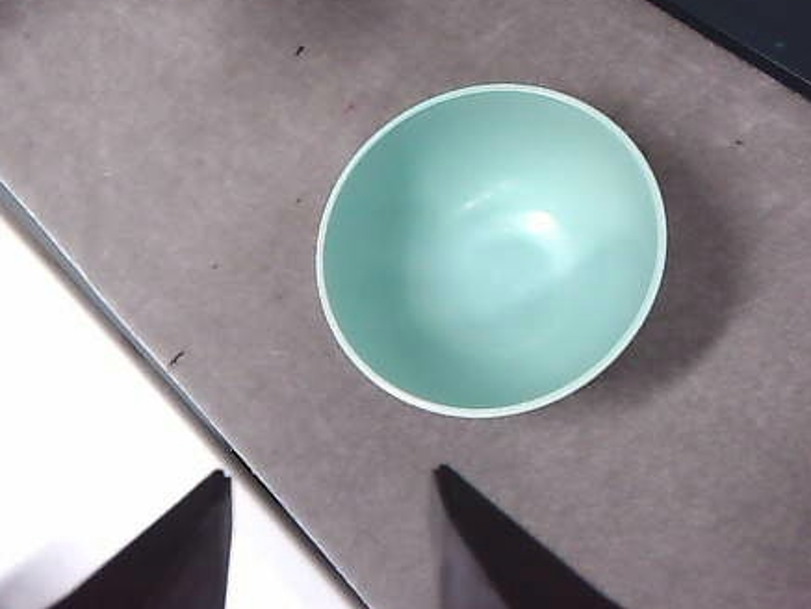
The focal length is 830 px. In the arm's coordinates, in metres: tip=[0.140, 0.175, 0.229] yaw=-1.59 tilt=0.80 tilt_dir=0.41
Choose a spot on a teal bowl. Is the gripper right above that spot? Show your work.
Teal bowl: pixel (490, 247)
Going straight down, the gripper lands at: (542, 557)
Offset right in the image ≈ -0.010 m
Offset up in the image ≈ 0.120 m
Image right, in the arm's axes = (cos(yaw), sin(yaw)) = (cos(-1.59), sin(-1.59)) = (-0.019, -1.000)
Image up, in the arm's axes = (-sin(yaw), cos(yaw)) = (1.000, -0.019)
Move = offset right · image right + offset up · image up = -0.010 · (-0.019, -1.000) + 0.120 · (1.000, -0.019) = (0.120, 0.008) m
Target = tip + move = (0.140, 0.175) + (0.120, 0.008) = (0.260, 0.183) m
Length of the move = √(0.120² + 0.008²) = 0.120 m
Lined up (within 0.02 m)? 0.120 ≥ 0.02, so no
